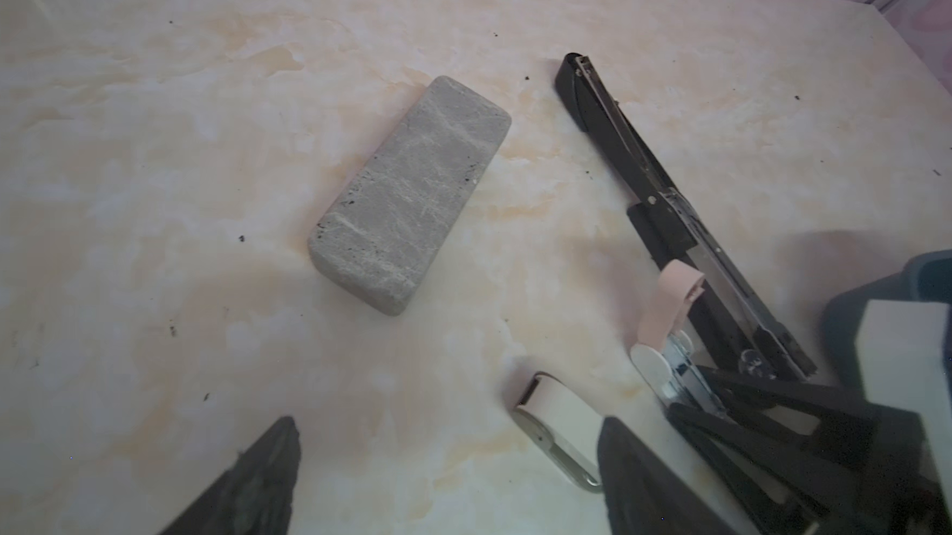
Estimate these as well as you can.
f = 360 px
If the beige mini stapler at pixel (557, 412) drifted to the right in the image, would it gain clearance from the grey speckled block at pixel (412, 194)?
Yes.
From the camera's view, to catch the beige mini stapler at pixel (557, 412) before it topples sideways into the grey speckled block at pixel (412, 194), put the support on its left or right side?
Left.
